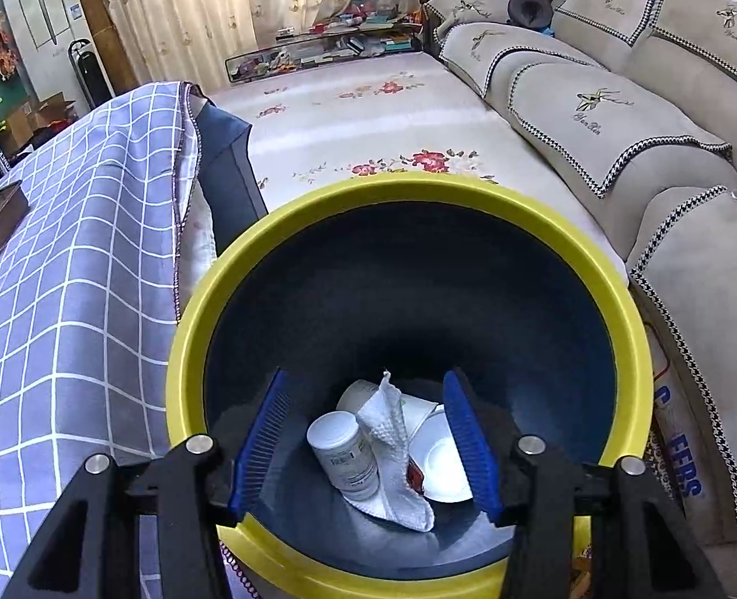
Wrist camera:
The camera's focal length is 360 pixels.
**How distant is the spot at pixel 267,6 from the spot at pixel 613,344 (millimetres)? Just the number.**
2769

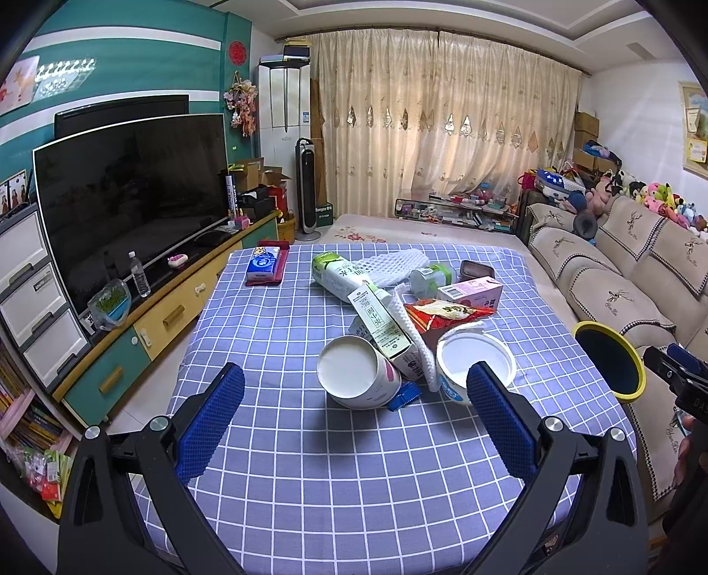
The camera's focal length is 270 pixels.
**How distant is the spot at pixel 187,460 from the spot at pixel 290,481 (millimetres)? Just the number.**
190

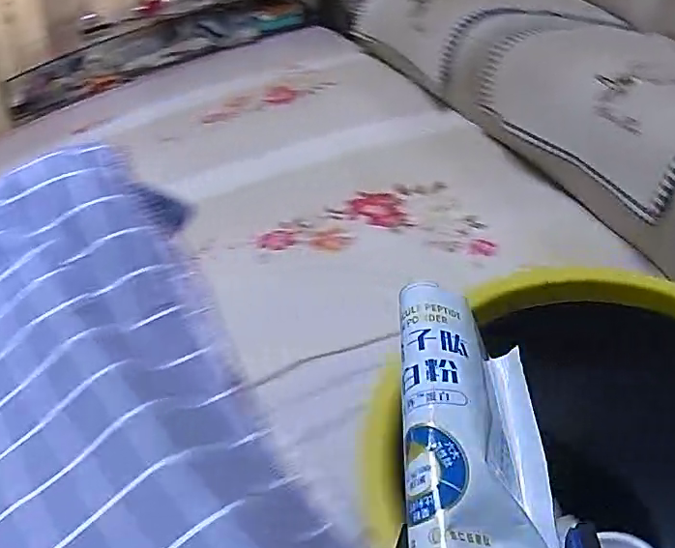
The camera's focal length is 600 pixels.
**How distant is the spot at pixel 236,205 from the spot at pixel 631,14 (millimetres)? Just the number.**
1199

